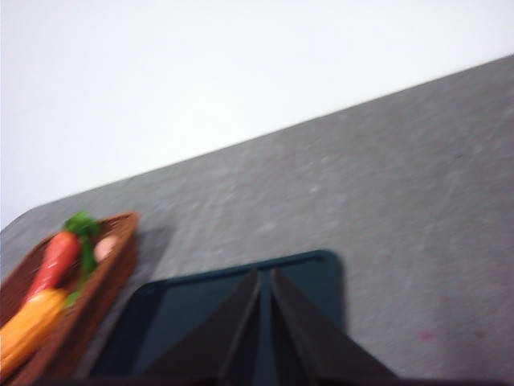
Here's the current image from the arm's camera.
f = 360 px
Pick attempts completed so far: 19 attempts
(1) Advance the TCP 30 centimetres along its approach direction: would it remain short of the spot located at (28, 326)? (Y/N)
Solution: N
(2) Say the move that gets the fingers lined up with the spot located at (28, 326).
Solution: left 26.4 centimetres, down 21.5 centimetres
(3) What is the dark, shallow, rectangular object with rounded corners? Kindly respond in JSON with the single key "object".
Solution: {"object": "tray"}
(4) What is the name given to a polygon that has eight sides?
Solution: A polygon with eight sides is called an octagon.
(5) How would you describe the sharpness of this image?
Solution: The image is rather soft and slightly blurry, with little fine detail visible.
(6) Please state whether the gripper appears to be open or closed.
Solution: The gripper appears to be closed or very nearly closed, as its two dark fingers are close together.
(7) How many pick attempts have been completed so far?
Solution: 19 attempts
